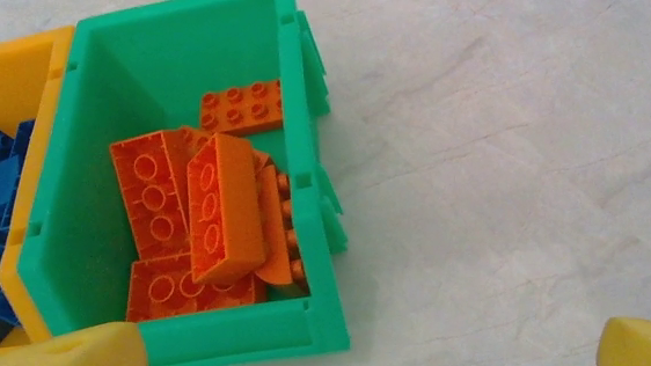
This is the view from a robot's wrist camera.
Q1. which direction should the robot hand go, and how much, to face the green bin located at column 172, row 44 straight on
A rough figure will do.
A1. left by 108 millimetres and up by 26 millimetres

Q2. left or right for the yellow-orange bin located at column 33, row 67
A2. left

Q3. To center the gripper's aim on the yellow-orange bin located at column 33, row 67, which vertical direction in the camera picture?
A3. up

